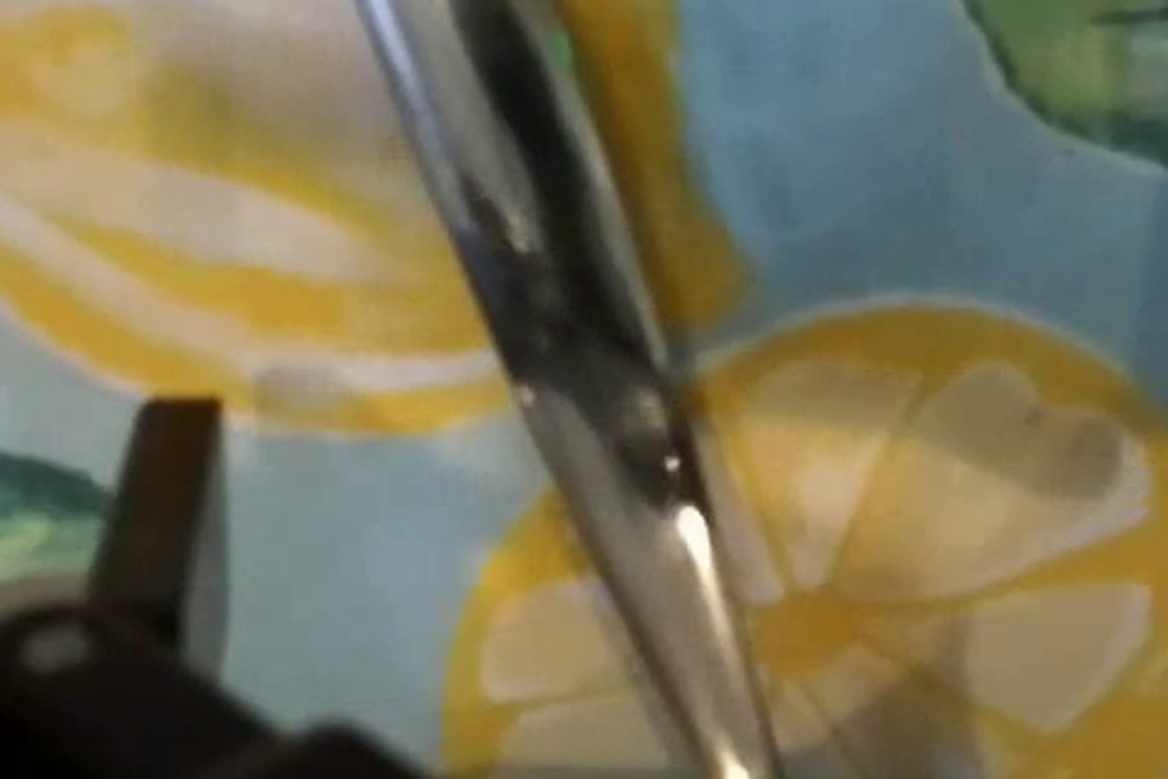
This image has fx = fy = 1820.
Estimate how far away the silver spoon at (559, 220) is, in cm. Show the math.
True size: about 1.6 cm
Endpoints: (460, 257), (621, 198)
Size in pixels = sqrt((621 - 460)^2 + (257 - 198)^2) = 171 px
Depth = focal length * true size / size in pixels = 1820 * 1.6 / 171 = 17.0 cm
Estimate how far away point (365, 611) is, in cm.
18.5
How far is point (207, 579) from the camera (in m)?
0.14
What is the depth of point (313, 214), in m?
0.17
